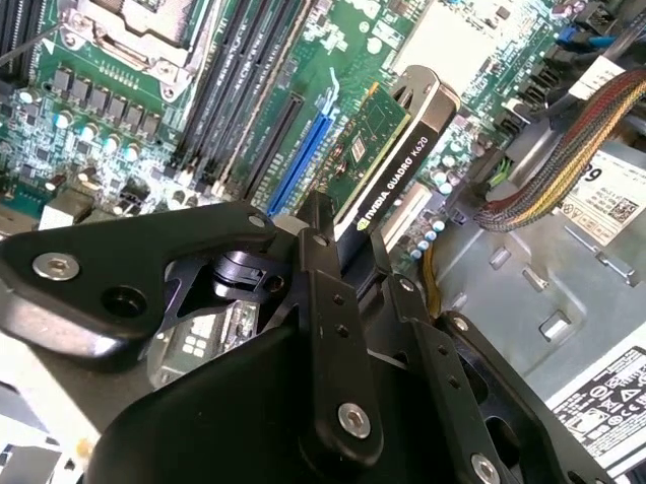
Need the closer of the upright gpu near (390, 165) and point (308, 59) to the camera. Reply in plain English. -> Between the upright gpu near (390, 165) and point (308, 59), the one closer to the camera is the upright gpu near (390, 165).
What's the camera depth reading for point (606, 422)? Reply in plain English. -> Point (606, 422) sits 18.5 cm from the camera.
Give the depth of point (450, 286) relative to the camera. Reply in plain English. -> The camera's distance to point (450, 286) comes out to 26.8 cm.
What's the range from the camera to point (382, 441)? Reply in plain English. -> Relative to the camera, point (382, 441) sits at a depth of 6.3 cm.
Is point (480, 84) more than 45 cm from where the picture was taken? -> Nope
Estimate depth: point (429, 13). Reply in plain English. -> In this image, the depth of point (429, 13) is roughly 22.1 cm.
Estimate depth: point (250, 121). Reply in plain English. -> The z-distance from the camera to point (250, 121) is 24.5 cm.
